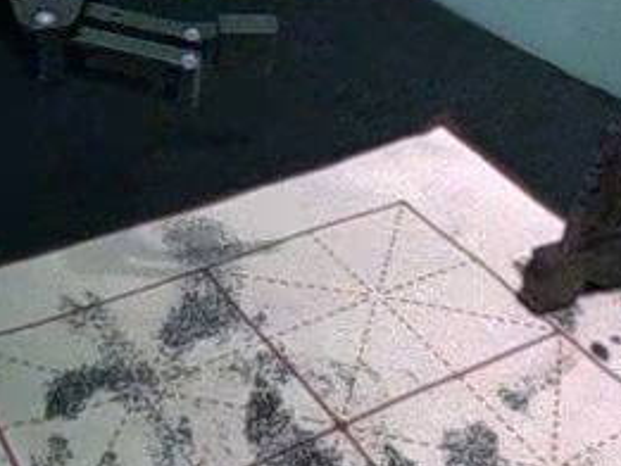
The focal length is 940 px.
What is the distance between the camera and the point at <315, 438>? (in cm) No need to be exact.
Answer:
30 cm
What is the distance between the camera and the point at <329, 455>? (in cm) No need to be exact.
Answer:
29 cm
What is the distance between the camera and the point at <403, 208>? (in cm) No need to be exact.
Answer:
41 cm
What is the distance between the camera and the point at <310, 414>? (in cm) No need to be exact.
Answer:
31 cm
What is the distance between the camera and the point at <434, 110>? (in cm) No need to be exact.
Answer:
48 cm
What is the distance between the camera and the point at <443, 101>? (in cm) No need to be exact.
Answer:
49 cm
